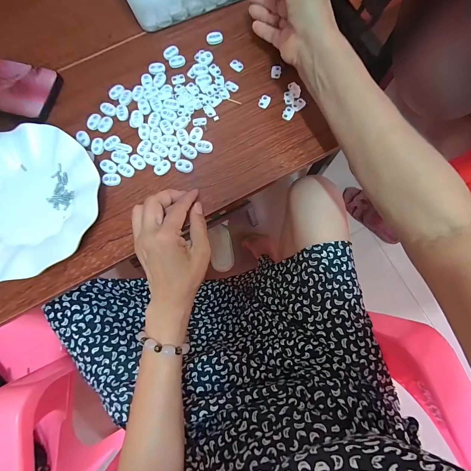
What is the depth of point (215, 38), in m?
0.378
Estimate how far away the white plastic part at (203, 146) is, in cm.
34.9
